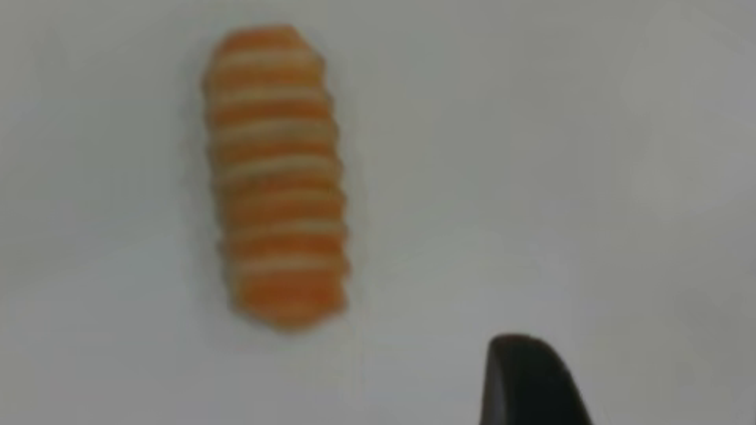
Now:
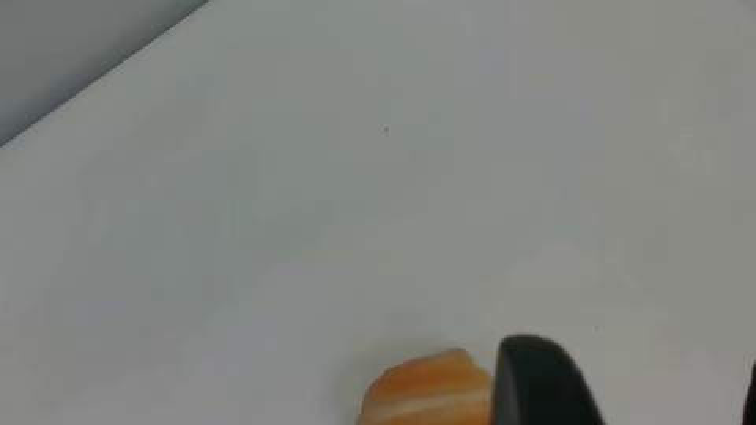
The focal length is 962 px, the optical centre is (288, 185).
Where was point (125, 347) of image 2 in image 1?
[10, 27]
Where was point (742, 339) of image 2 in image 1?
[514, 37]
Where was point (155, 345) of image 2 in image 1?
[36, 27]
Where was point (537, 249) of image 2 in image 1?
out of view
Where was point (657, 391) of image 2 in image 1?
[443, 73]
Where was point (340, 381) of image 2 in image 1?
[193, 60]
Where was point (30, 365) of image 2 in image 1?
out of view
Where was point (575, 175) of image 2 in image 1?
out of view
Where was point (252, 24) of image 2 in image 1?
out of view
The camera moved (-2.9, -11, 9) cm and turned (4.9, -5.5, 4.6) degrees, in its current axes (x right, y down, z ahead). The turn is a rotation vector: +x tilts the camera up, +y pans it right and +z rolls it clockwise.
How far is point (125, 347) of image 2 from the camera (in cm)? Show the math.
Match in image 1: (10, 27)
Lens distortion: small
Without the rotation = (10, 27) rotated by (-4.9, 5.5, -4.6) degrees = (102, 131)
Disparity in y = 131 - 347 = -216 px
Pixels from centre = 131 - 185 = -54 px
Depth = (focal length × move down - pixels from centre × move ahead) / disparity = (962 × (-11) - (-54) × 9) / (-216) = (-10582 - (-486)) / (-216) = -10096 / (-216) = 46.7 cm
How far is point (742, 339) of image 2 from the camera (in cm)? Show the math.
Match in image 1: (514, 37)
Lens distortion: small
Without the rotation = (514, 37) rotated by (-4.9, 5.5, -4.6) degrees = (601, 96)
Disparity in y = 96 - 339 = -243 px
Pixels from centre = 96 - 185 = -89 px
Depth = (focal length × move down - pixels from centre × move ahead) / disparity = (962 × (-11) - (-89) × 9) / (-243) = (-10582 - (-801)) / (-243) = -9781 / (-243) = 40.3 cm
